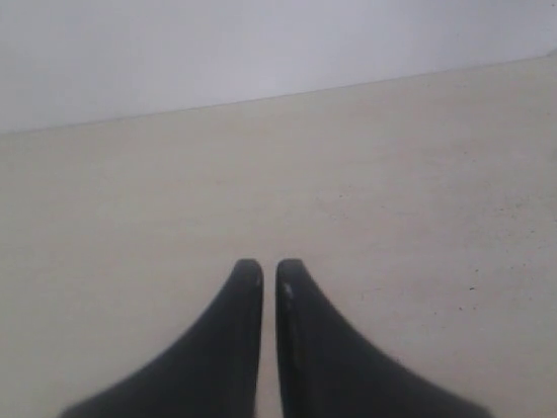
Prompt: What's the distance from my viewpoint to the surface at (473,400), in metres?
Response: 0.293 m

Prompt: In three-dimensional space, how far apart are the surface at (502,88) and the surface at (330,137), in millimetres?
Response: 225 mm

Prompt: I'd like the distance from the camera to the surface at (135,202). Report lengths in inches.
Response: 19.6 in

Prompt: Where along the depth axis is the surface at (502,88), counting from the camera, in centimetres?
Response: 60.0 cm

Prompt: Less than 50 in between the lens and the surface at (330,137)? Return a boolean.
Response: true

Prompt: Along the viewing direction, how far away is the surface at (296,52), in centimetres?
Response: 61.2 cm

